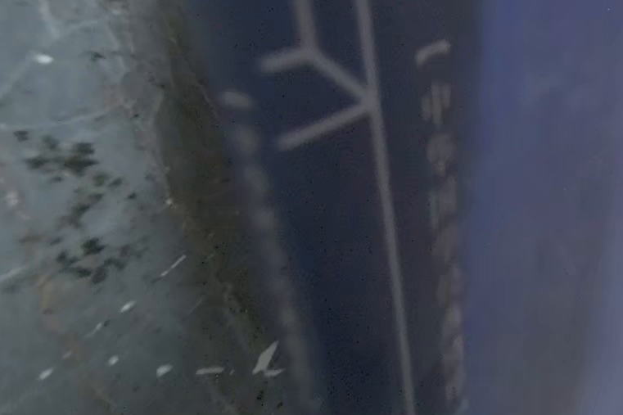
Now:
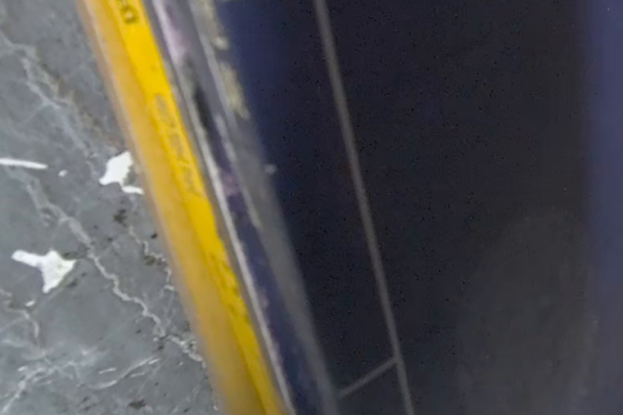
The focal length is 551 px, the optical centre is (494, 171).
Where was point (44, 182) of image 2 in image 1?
[220, 381]
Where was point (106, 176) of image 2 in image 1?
[257, 367]
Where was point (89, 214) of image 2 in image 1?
[242, 399]
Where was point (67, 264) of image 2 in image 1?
out of view
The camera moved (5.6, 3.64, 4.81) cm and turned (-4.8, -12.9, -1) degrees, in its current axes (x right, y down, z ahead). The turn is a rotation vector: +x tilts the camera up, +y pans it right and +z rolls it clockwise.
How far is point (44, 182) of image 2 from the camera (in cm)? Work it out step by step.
Match in image 1: (220, 381)
Lens distortion: small, but non-square pixels can throw off triangulation
Depth ≈ 11.6 cm
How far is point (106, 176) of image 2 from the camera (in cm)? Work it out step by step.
Match in image 1: (257, 367)
Lens distortion: small, but non-square pixels can throw off triangulation
Depth ≈ 12.3 cm
